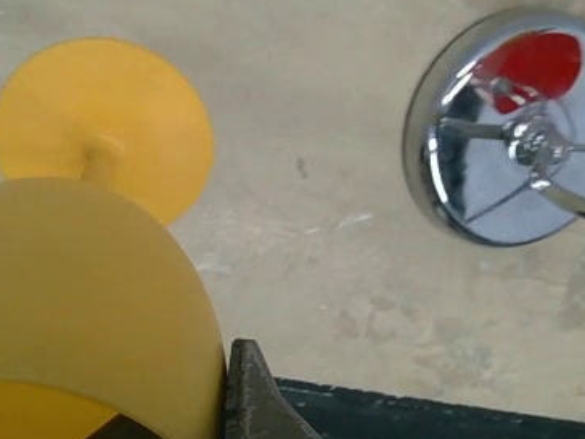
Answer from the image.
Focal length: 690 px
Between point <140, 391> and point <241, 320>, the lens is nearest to point <140, 391>.
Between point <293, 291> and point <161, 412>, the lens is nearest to point <161, 412>.
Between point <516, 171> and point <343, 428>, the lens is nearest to point <516, 171>.
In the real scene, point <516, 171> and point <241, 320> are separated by 19.0 centimeters, point to point.
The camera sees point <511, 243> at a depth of 44.0 centimeters.
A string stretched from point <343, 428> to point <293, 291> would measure 12.4 centimeters.
